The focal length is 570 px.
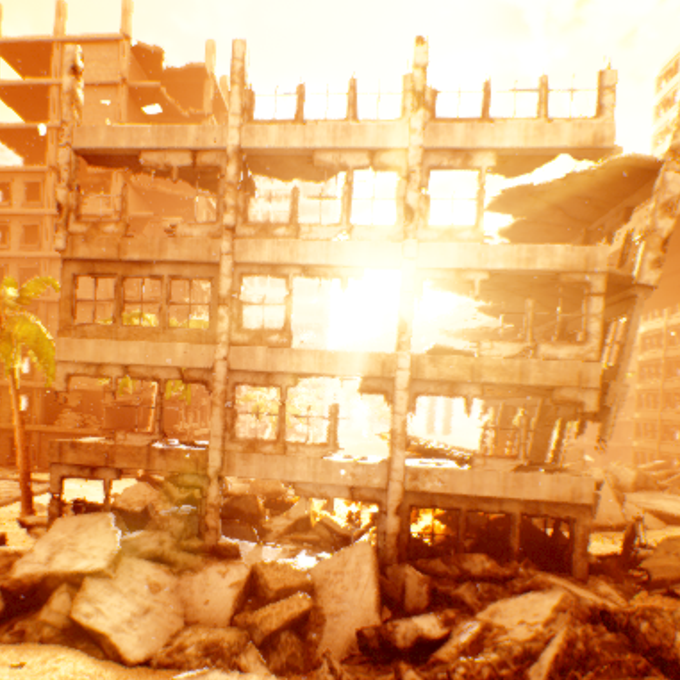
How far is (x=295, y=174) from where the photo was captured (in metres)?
18.5

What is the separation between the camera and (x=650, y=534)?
25.5 meters

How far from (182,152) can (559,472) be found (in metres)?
14.2

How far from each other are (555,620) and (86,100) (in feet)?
144

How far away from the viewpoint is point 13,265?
39.9 m

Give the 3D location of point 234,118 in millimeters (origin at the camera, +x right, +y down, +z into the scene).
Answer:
(-3057, -6102, 16552)

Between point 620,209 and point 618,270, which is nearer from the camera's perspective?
point 618,270

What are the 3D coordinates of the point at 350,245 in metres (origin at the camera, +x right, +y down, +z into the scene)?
(0.19, -2.49, 16.17)

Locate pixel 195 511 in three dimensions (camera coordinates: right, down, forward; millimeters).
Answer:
(-4271, 5058, 15910)

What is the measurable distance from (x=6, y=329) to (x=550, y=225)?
2220 centimetres

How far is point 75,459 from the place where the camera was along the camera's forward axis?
50.9ft

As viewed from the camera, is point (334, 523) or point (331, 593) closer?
point (331, 593)

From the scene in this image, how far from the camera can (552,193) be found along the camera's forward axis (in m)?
19.4

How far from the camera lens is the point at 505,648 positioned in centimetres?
1050

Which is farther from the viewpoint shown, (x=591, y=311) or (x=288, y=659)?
(x=591, y=311)

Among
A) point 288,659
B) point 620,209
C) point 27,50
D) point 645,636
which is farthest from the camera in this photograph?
point 27,50

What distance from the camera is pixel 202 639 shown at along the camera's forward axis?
37.0 ft

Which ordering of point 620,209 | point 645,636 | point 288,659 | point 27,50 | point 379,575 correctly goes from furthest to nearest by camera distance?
point 27,50 > point 620,209 > point 379,575 > point 288,659 > point 645,636

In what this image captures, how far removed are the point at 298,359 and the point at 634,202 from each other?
11.1 metres

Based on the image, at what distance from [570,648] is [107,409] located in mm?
35615

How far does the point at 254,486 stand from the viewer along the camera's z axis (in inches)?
1112

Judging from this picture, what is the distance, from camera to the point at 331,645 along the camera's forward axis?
11838 millimetres

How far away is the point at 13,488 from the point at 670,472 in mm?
39216
